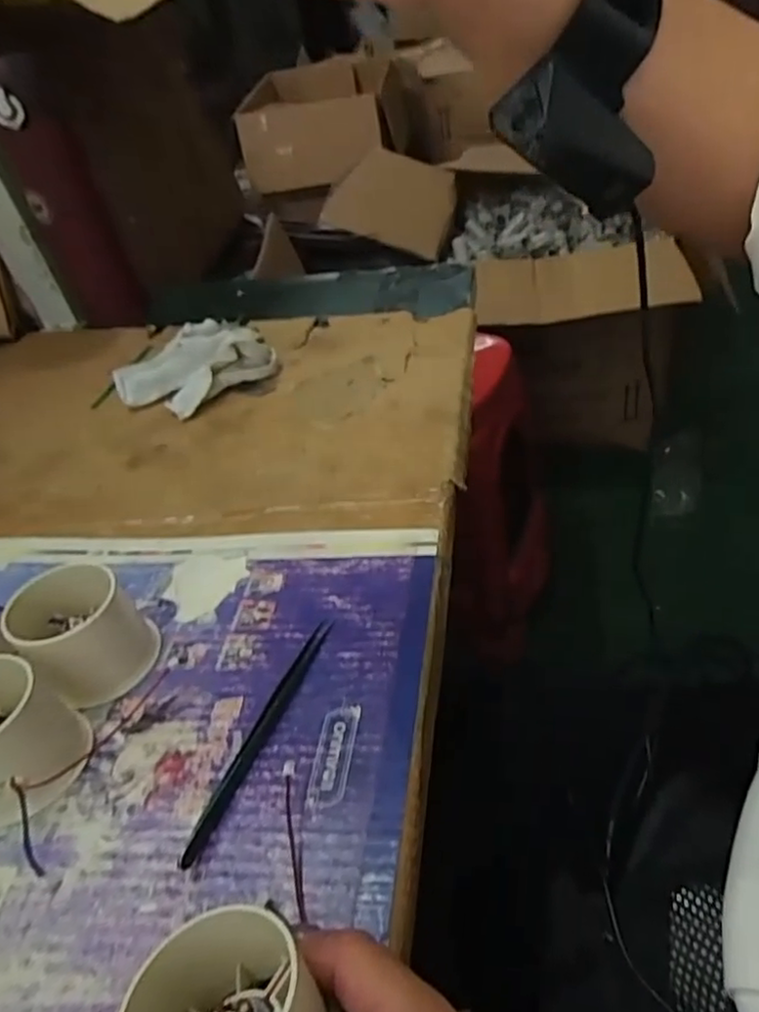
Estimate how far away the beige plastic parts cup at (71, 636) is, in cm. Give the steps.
Opposite edges: (34, 578), (125, 694)
Real span across the line of sight: about 7.4 cm
Span in the image = sqrt((125 - 34)^2 + (694 - 578)^2) = 147 px
Focal length: about 660 px
Distance from the camera = focal length * real span / span in the image = 660 * 7.4 / 147 = 33.2 cm
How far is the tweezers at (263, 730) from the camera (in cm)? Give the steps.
Opposite edges: (327, 620), (181, 868)
Real span across the line of sight: about 13.3 cm
Span in the image = sqrt((327 - 181)^2 + (868 - 620)^2) = 288 px
Distance from the camera = focal length * real span / span in the image = 660 * 13.3 / 288 = 30.5 cm
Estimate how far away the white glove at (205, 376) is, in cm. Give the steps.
Opposite edges: (123, 404), (260, 334)
Real span across the line of sight: about 12.6 cm
Span in the image = sqrt((260 - 123)^2 + (404 - 334)^2) = 154 px
Distance from the camera = focal length * real span / span in the image = 660 * 12.6 / 154 = 54.0 cm
